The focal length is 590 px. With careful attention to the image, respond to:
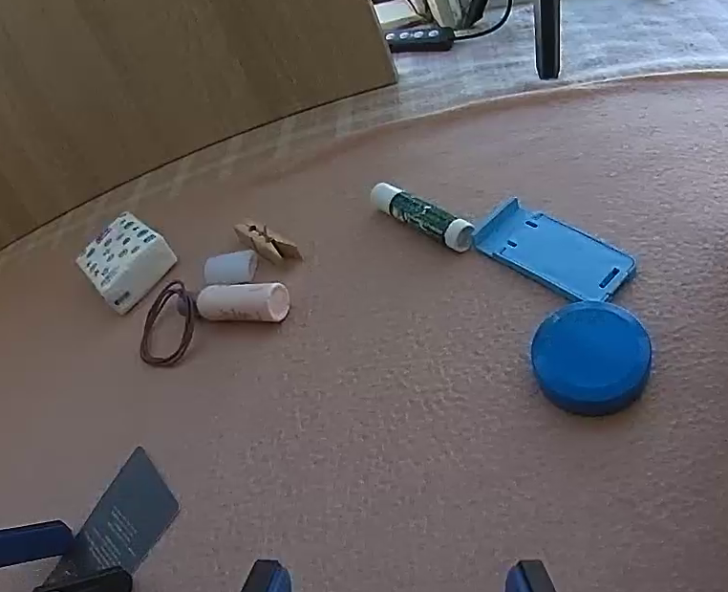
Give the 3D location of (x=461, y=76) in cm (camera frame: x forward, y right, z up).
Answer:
(41.3, 6.9, 16.5)

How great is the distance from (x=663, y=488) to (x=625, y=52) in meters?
0.327

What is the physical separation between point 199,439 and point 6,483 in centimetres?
16.3

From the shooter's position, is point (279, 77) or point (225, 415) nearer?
point (225, 415)

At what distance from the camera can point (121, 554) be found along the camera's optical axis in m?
0.249

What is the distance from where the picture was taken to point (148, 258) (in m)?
0.360

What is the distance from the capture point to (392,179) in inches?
13.85

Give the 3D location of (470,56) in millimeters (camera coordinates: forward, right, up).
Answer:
(432, 79, 191)

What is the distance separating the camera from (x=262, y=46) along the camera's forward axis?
420 millimetres

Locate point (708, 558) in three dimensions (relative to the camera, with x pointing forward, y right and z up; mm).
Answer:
(164, 121, -86)

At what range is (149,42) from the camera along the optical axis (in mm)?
414

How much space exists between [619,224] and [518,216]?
5.1 centimetres

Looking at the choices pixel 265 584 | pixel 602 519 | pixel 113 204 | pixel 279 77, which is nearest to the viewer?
pixel 265 584

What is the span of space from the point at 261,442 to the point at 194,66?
0.314 meters

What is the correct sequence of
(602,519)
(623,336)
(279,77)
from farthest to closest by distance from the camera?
(279,77)
(623,336)
(602,519)

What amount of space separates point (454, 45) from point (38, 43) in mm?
338

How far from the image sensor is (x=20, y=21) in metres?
0.385

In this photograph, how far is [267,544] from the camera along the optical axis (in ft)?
0.751

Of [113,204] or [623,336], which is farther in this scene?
[113,204]

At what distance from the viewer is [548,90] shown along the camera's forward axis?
0.360 m

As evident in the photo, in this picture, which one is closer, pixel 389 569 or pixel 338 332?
pixel 389 569

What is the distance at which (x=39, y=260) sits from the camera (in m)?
0.490

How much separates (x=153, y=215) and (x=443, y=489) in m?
0.330
